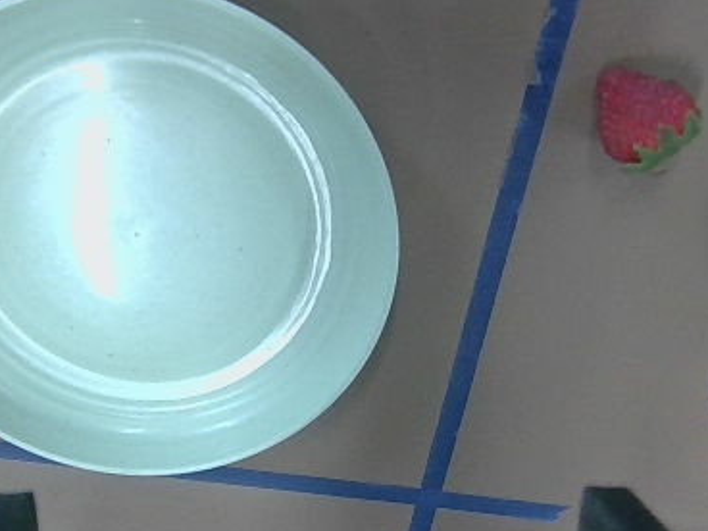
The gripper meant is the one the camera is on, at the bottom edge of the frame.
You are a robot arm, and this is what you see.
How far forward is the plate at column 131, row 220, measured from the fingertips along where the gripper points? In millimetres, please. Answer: Roughly 189 mm ahead of the tips.
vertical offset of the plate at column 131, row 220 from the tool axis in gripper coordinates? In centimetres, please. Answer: Go 2.7 cm up.
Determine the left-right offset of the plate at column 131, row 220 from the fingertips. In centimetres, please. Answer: It's 5.8 cm to the left.
